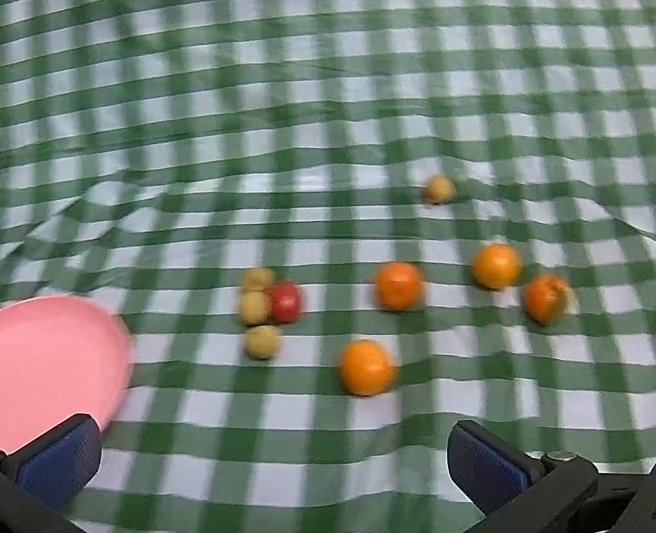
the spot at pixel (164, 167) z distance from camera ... 61.1 centimeters
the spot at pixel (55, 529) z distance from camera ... 6.1 centimeters
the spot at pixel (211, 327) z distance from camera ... 43.3 centimeters
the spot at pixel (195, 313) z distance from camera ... 44.8 centimeters
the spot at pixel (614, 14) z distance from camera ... 55.3 centimeters
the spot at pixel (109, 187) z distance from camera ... 59.1 centimeters
